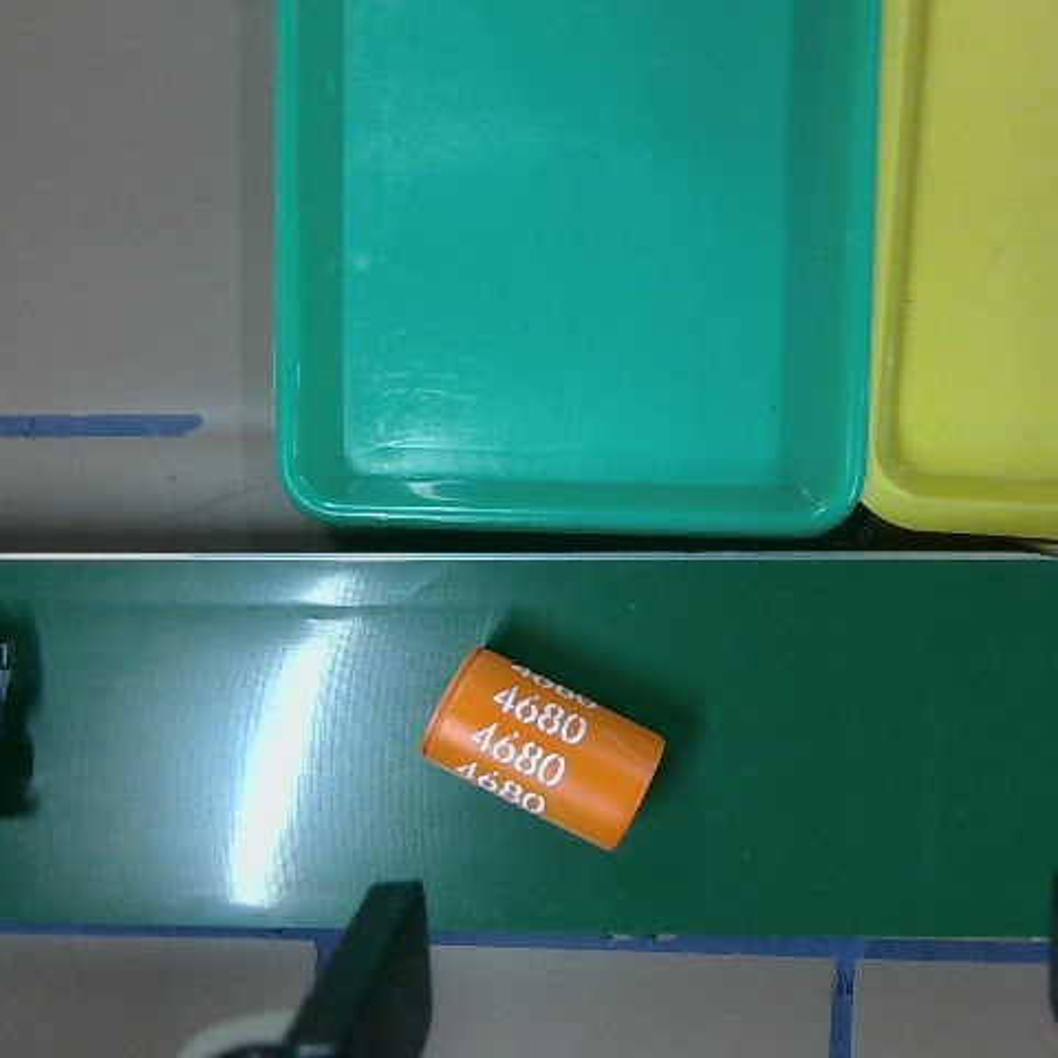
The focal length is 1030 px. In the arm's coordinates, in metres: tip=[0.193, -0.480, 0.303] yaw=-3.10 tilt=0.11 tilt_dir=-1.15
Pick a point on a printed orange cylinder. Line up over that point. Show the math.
Printed orange cylinder: pixel (523, 737)
Going straight down, the gripper lands at: (715, 670)
Offset right in the image: about -0.071 m
Offset up in the image: about -0.020 m
Image right, in the arm's axes = (cos(yaw), sin(yaw)) = (cos(-3.10), sin(-3.10)) = (-0.999, -0.042)
Image up, in the arm's axes = (-sin(yaw), cos(yaw)) = (0.042, -0.999)
Move = offset right * image right + offset up * image up = -0.071 * (-0.999, -0.042) + (-0.020) * (0.042, -0.999) = (0.070, 0.023) m
New position = tip + move = (0.193, -0.480) + (0.070, 0.023) = (0.263, -0.457) m
Distance to move = sqrt(0.070^2 + 0.023^2) = 0.074 m
Lined up before the move (within 0.02 m)? 0.074 >= 0.02, so no
